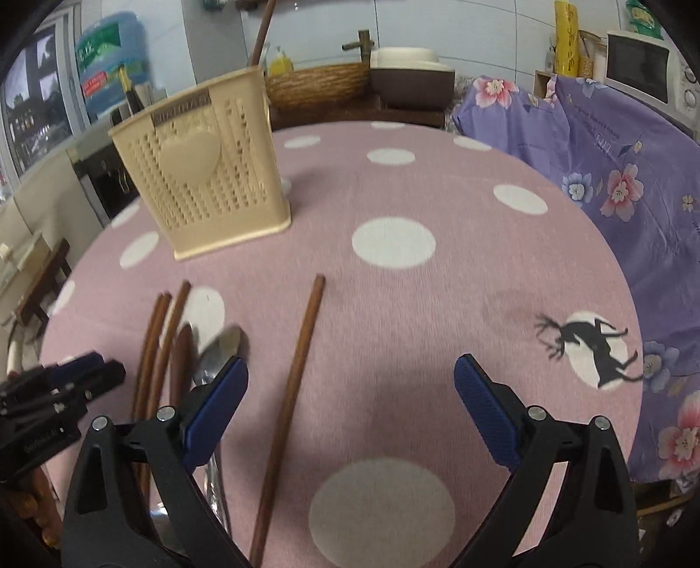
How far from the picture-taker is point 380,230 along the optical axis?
0.786ft

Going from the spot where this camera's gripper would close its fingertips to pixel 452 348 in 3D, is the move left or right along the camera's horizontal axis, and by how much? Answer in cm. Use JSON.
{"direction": "right", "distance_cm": 6.1}

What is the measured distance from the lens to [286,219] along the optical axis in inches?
9.99

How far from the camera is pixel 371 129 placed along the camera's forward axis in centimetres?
47.4

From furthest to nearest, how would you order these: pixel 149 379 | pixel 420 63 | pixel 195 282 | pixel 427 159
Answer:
1. pixel 420 63
2. pixel 427 159
3. pixel 195 282
4. pixel 149 379

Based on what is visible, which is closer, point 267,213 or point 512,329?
point 512,329

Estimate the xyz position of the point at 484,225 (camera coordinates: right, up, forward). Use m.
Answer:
(0.129, 0.055, 0.234)

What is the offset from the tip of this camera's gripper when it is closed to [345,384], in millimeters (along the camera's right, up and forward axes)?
(-4, -22, 17)

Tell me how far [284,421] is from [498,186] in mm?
337

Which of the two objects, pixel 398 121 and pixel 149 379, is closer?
pixel 149 379

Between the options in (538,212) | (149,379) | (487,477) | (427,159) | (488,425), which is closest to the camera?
(488,425)

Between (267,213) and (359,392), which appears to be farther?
(267,213)

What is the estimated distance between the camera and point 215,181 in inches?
7.80

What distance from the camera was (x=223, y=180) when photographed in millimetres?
200

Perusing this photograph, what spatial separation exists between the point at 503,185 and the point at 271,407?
34.9 cm

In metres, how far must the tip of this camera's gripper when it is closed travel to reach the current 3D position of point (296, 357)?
0.045

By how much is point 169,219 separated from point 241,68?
1121 millimetres

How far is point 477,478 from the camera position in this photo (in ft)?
0.322

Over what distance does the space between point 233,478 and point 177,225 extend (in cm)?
22.2

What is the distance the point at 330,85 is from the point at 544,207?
67.8cm

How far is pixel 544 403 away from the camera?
4.62 inches

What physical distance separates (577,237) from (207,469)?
1.238ft

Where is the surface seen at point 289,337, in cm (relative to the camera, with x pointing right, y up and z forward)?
(-4.0, -3.6, 17.1)

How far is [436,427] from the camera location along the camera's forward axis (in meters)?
0.122

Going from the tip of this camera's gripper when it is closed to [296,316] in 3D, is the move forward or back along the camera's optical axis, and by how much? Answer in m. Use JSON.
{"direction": "forward", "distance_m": 0.053}

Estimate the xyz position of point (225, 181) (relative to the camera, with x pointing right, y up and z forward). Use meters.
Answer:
(-0.107, 0.086, 0.202)

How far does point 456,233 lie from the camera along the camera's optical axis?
228 millimetres
